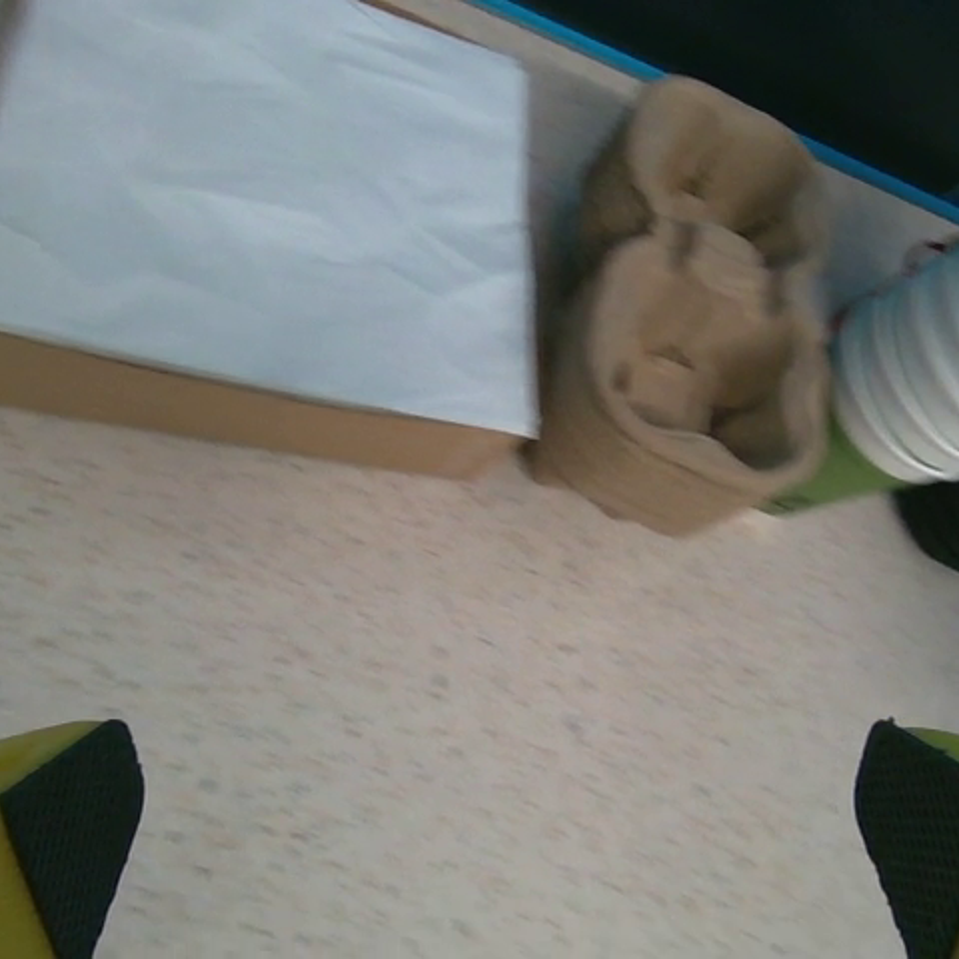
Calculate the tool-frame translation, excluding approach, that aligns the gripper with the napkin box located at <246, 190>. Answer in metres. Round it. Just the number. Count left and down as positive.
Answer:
(0.09, -0.04)
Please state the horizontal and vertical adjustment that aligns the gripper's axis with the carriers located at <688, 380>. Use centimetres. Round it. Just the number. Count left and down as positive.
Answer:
(-8, 5)
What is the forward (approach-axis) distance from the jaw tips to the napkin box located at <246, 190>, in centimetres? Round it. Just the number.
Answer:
23
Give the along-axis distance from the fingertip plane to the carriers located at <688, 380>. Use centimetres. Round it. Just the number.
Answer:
27
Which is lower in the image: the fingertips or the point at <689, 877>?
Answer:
the point at <689, 877>
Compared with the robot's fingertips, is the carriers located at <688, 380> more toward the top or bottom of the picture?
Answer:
top
